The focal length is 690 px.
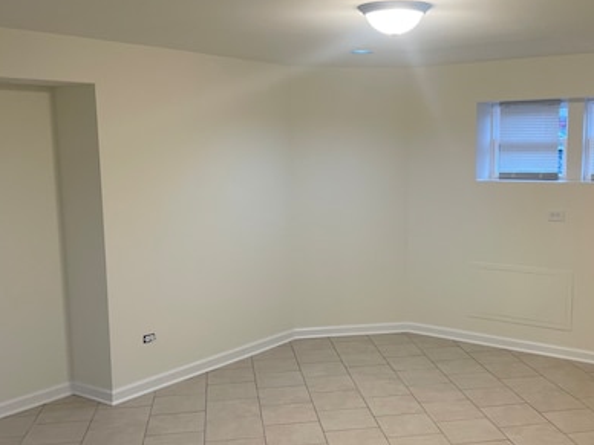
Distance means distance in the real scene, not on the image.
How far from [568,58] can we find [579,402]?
2595mm

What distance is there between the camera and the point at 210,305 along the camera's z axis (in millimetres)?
5505

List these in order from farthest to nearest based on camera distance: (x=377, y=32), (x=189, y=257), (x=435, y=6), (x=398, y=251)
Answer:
1. (x=398, y=251)
2. (x=189, y=257)
3. (x=377, y=32)
4. (x=435, y=6)

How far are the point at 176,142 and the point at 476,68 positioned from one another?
8.31ft

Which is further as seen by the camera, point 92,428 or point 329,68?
point 329,68

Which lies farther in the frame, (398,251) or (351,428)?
(398,251)

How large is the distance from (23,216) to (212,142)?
4.70 feet

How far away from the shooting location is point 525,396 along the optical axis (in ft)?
15.4

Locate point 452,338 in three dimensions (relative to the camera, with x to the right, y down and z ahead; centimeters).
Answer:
(141, 106, 614)

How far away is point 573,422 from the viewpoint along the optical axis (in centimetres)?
422

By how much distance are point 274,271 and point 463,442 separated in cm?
254

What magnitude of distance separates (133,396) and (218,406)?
25.0 inches

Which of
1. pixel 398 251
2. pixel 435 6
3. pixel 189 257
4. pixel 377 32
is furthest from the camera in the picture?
pixel 398 251

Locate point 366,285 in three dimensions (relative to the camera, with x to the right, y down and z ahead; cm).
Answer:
(65, 58, 634)

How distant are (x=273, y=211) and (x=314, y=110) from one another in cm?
96

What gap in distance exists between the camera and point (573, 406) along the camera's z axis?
4.49 meters

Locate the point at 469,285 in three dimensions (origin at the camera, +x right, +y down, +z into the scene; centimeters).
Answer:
(152, 55, 599)

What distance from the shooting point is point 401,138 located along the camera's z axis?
6190 mm

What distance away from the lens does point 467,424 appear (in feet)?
14.0

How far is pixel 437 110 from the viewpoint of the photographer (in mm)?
5990

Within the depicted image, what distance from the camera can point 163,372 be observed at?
17.0 feet

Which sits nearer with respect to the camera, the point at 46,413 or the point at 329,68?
the point at 46,413

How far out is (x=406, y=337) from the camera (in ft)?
20.5
